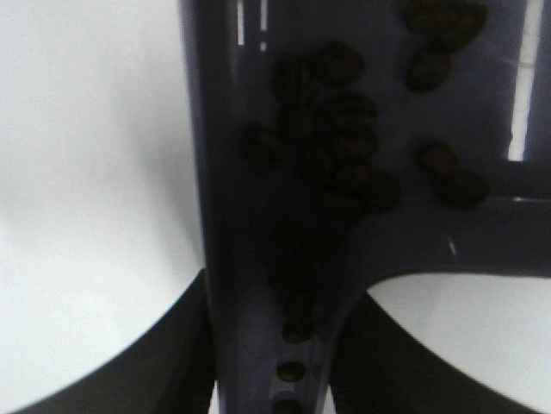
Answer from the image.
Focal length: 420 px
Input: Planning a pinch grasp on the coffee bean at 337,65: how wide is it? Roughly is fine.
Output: 1 centimeter
